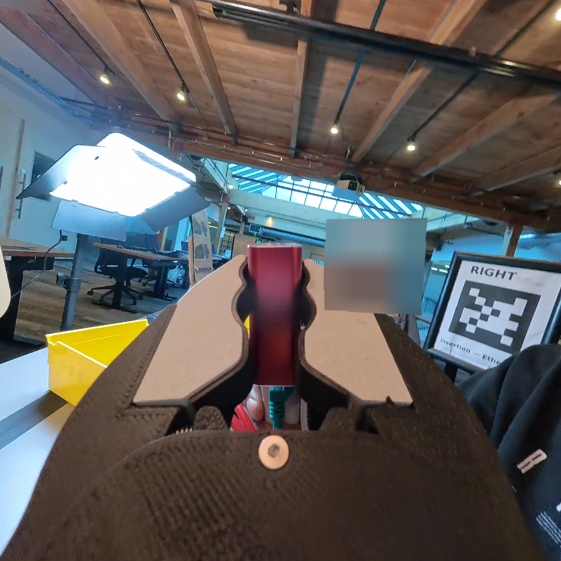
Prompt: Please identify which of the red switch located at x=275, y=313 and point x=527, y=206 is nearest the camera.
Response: the red switch located at x=275, y=313

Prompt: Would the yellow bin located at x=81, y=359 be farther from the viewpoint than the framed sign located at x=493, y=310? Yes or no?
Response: no

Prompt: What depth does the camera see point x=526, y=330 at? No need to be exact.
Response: approx. 60 cm

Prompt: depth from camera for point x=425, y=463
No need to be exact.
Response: approx. 5 cm

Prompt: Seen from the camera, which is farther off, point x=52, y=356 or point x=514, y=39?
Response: point x=514, y=39

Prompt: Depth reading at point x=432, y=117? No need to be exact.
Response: approx. 351 cm

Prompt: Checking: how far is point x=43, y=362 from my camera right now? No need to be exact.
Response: approx. 53 cm

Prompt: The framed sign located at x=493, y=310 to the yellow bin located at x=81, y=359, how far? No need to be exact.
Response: approx. 90 cm

